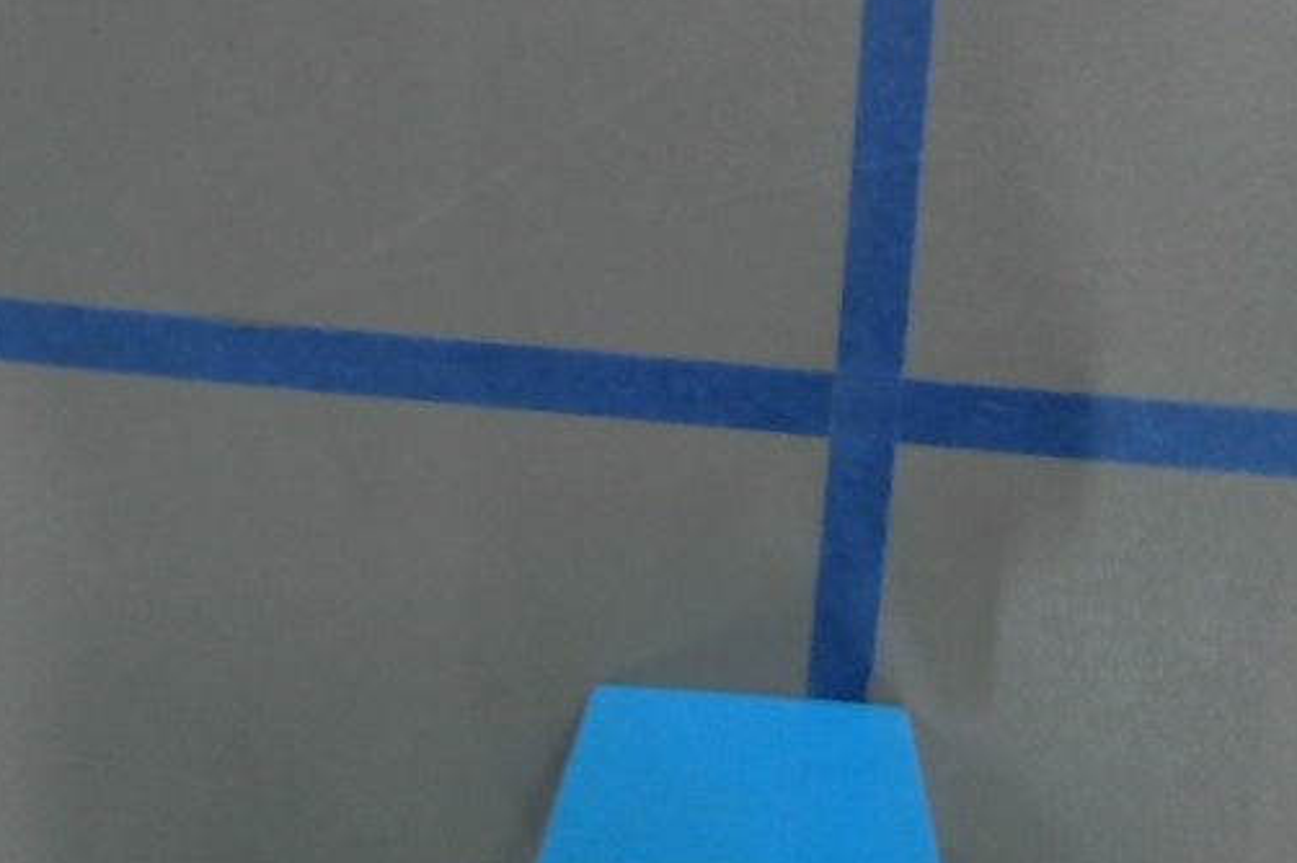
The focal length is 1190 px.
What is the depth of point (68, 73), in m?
0.180
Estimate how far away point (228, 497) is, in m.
0.189
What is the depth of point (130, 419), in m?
0.188
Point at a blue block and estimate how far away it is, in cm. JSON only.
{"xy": [714, 812], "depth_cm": 14.7}
